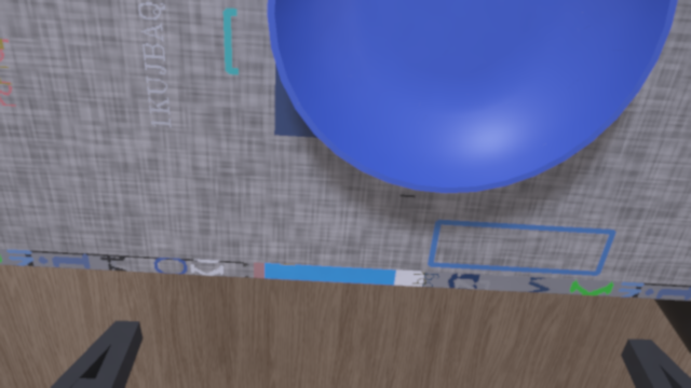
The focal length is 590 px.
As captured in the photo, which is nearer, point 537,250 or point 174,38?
point 174,38

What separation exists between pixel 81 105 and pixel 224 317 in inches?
49.78

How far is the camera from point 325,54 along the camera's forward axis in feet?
0.872

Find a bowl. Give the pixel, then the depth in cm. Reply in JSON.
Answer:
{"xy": [463, 81], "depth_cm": 28.5}

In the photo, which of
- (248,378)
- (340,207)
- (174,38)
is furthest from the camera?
(248,378)

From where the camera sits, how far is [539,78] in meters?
0.279

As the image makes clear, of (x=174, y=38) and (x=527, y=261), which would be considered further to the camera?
(x=527, y=261)

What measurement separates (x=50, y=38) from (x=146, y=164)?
75 millimetres

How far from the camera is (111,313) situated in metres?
1.485

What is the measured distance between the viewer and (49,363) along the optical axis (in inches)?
62.11

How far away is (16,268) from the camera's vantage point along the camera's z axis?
4.622 feet

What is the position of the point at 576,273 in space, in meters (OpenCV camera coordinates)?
(0.137, 0.047, 0.352)

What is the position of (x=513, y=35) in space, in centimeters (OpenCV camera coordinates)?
(7.7, -7.3, 27.3)

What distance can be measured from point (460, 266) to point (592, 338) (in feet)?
4.482

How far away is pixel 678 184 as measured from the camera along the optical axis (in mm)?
321

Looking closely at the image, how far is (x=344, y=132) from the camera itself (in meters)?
0.274

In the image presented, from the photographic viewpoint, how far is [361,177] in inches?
12.47

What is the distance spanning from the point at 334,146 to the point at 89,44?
0.410 ft
